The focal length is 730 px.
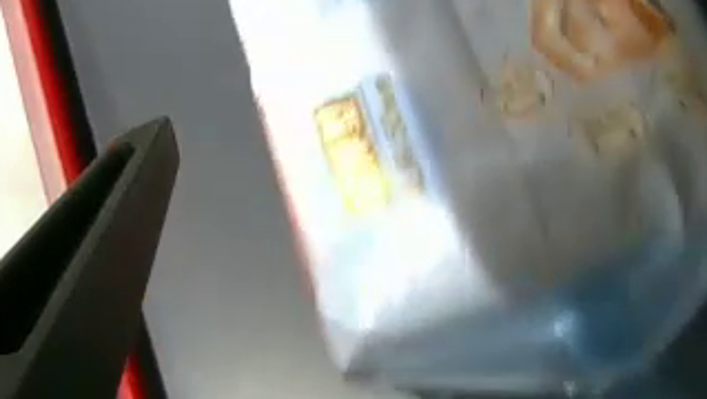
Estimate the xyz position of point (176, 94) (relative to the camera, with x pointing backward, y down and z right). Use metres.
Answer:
(-0.234, -0.033, -0.056)

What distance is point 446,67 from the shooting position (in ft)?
0.344

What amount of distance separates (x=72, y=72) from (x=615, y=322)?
0.210 m

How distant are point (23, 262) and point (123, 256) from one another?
0.047 feet

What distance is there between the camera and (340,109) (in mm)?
106

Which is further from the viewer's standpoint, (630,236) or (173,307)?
(173,307)

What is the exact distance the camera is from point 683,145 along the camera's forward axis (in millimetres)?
98

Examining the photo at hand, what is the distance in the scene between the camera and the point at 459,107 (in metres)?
0.102

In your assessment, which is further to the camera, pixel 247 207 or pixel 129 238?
pixel 247 207

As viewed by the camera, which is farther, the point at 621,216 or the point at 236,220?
the point at 236,220

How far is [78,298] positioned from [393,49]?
0.176ft

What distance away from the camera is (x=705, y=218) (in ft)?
0.320

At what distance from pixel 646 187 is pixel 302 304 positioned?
0.130 metres

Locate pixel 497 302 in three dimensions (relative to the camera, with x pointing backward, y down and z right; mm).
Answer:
(-94, 13, 19)

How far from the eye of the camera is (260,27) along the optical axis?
11.5cm

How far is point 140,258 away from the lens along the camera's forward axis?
0.110m

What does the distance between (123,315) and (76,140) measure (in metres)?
0.154

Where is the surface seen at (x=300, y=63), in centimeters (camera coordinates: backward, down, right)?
(-11.0, -2.1, -0.8)

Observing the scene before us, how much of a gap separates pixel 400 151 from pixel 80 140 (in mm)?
171

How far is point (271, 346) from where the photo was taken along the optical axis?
8.31 inches

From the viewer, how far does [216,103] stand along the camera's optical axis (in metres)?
0.231
